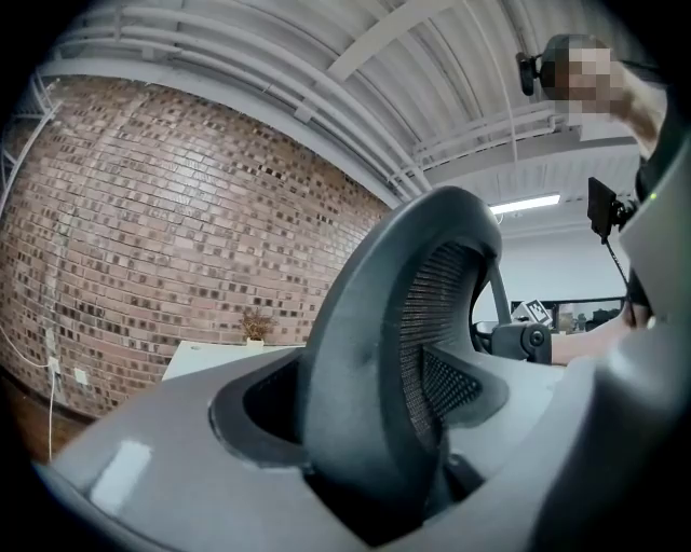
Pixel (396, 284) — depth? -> Pixel (396, 284) sits about 90 millimetres away.
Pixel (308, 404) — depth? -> Pixel (308, 404) sits about 71 millimetres away.
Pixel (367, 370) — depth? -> Pixel (367, 370) sits about 81 millimetres away.
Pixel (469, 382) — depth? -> Pixel (469, 382) sits about 61 millimetres away.
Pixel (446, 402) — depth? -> Pixel (446, 402) sits about 74 millimetres away.
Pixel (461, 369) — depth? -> Pixel (461, 369) sits about 67 millimetres away.
